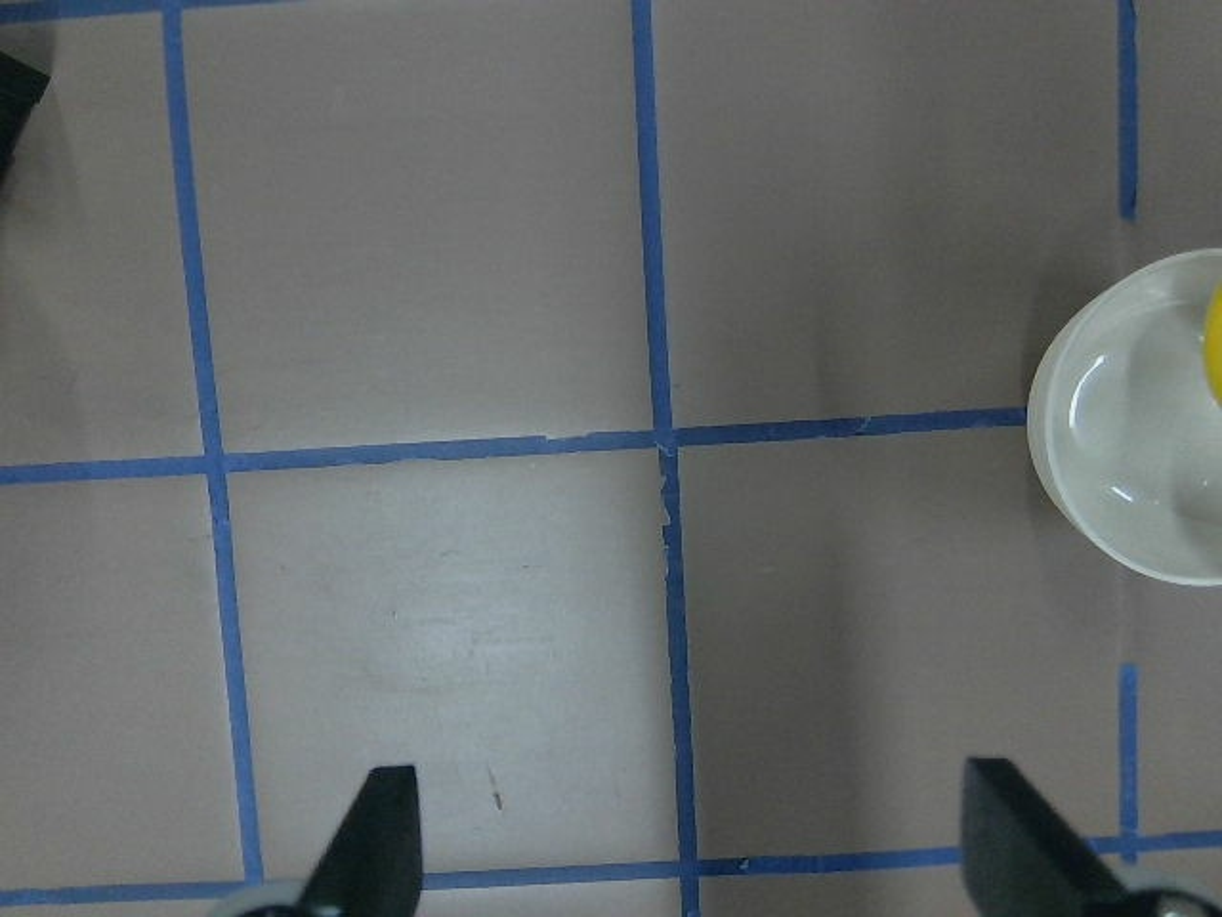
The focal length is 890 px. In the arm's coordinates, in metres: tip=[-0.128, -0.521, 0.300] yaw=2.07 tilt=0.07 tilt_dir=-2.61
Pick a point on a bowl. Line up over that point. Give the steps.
Bowl: pixel (1121, 409)
Where the gripper would land: (646, 547)
Error right in the picture ≈ 0.248 m
Error up in the picture ≈ 0.066 m
Picture right, in the arm's axes = (cos(yaw), sin(yaw)) = (cos(2.07), sin(2.07)) = (-0.479, 0.878)
Picture up, in the arm's axes = (-sin(yaw), cos(yaw)) = (-0.878, -0.479)
Move = error right × picture right + error up × picture up = 0.248 × (-0.479, 0.878) + 0.066 × (-0.878, -0.479) = (-0.177, 0.186) m
New position = tip + move = (-0.128, -0.521) + (-0.177, 0.186) = (-0.305, -0.335) m
Distance to move = √((-0.177)² + 0.186²) = 0.257 m
Already lined up (within 0.02 m)? 0.257 ≥ 0.02, so no
